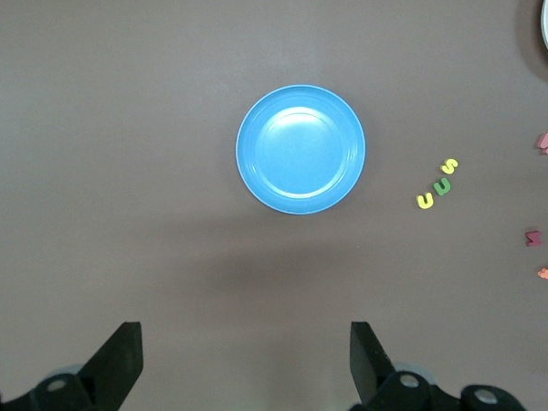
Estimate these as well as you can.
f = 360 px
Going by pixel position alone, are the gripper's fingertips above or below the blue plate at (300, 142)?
The gripper's fingertips appear below the blue plate at (300, 142) in the picture.
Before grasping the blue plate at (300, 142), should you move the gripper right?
yes
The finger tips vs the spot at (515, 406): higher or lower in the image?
In the image, the finger tips appear higher than the spot at (515, 406).
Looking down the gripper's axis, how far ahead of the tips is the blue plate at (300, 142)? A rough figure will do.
40 cm more.
